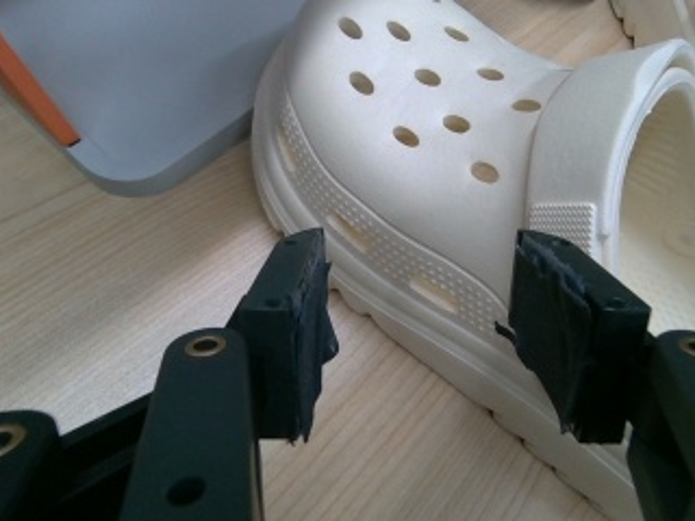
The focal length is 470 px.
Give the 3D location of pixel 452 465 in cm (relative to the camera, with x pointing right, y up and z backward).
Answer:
(3.8, -7.5, -16.8)

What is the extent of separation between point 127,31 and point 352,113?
0.135 metres

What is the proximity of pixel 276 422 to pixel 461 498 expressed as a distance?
114mm

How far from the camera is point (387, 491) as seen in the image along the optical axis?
0.532ft

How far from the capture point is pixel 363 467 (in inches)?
6.46

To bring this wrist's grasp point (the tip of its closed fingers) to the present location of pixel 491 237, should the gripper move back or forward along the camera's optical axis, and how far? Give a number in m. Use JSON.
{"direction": "forward", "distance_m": 0.022}

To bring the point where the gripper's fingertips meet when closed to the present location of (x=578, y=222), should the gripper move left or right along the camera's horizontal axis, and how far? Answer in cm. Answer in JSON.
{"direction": "right", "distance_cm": 3.9}

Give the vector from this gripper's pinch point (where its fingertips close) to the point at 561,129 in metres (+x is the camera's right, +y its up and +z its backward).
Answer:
(0.041, 0.042, -0.011)

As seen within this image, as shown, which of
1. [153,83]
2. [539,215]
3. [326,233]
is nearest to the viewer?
[539,215]

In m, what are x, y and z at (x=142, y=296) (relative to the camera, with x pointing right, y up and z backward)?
(-0.075, -0.013, -0.177)

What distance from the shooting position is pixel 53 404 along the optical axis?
0.159 m

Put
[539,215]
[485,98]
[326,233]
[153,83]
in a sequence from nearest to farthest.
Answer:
[539,215] → [485,98] → [326,233] → [153,83]

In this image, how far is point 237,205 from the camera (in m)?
0.198

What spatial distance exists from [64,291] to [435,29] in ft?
0.533

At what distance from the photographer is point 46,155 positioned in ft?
0.640

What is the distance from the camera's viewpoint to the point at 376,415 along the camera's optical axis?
6.76 inches

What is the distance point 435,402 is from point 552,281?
10.4 centimetres

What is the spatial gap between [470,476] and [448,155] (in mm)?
114

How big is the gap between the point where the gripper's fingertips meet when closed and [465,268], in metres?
0.034

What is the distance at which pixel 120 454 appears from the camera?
68 mm

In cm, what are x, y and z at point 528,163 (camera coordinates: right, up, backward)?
(5.0, 2.7, -12.8)

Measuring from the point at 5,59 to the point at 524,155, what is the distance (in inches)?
6.74

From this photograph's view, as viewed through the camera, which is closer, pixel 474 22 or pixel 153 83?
pixel 474 22

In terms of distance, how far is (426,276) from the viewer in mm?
150

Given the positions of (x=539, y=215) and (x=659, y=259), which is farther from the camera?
(x=659, y=259)

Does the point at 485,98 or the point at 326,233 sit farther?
the point at 326,233

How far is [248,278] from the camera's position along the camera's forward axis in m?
0.186
